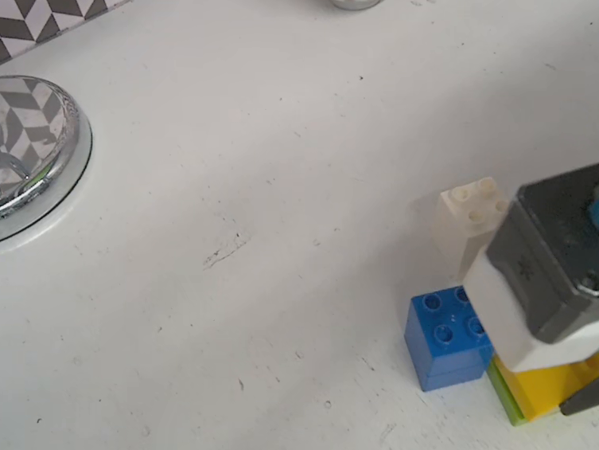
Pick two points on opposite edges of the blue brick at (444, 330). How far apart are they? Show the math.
Actual size ~ 4.2 cm
Edge pixels: (435, 292), (458, 383)
Size in the image = sqrt((458 - 435)**2 + (383 - 292)**2) = 94 px
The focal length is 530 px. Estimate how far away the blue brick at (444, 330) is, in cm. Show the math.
Depth = focal length * actual size / size in the image = 530 * 4.2 / 94 = 23.7 cm
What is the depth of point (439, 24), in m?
0.426
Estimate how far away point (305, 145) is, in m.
0.364
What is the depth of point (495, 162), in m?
0.341
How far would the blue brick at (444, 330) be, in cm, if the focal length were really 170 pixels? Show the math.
Depth = focal length * actual size / size in the image = 170 * 4.2 / 94 = 7.6 cm
